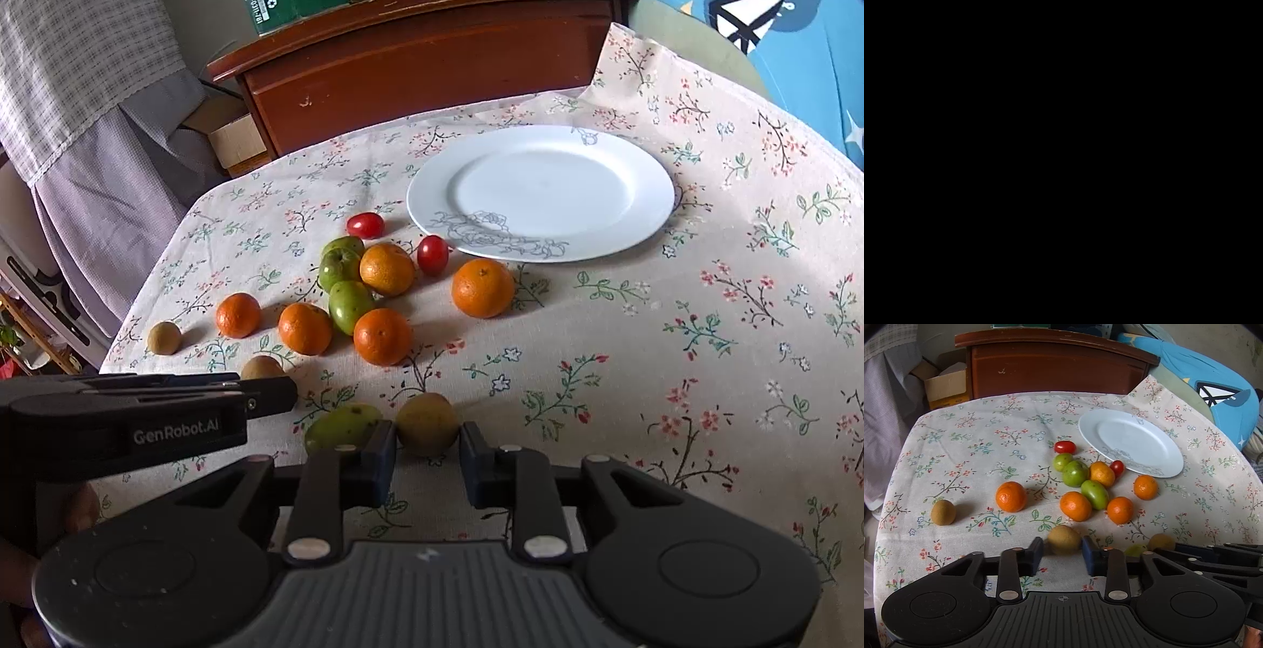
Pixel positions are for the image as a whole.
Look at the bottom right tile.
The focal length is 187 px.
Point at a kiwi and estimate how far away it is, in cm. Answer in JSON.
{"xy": [1064, 539], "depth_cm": 15.6}
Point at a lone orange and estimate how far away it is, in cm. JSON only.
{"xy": [1011, 496], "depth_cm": 17.6}
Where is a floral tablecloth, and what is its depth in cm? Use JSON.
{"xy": [983, 443], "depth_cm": 25.9}
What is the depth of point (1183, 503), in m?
0.237
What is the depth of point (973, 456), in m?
0.238
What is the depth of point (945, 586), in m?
0.058
